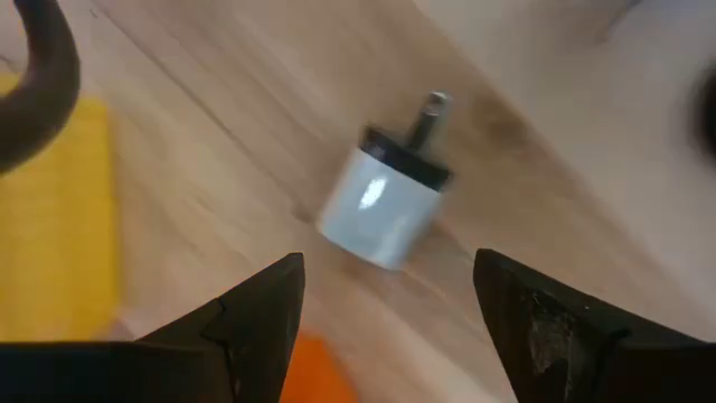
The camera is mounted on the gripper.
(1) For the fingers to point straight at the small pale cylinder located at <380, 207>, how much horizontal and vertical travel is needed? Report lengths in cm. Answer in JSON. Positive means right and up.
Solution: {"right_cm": -0.4, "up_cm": 2.0}
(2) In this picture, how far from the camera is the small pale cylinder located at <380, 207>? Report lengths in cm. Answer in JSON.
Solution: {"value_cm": 10.2}
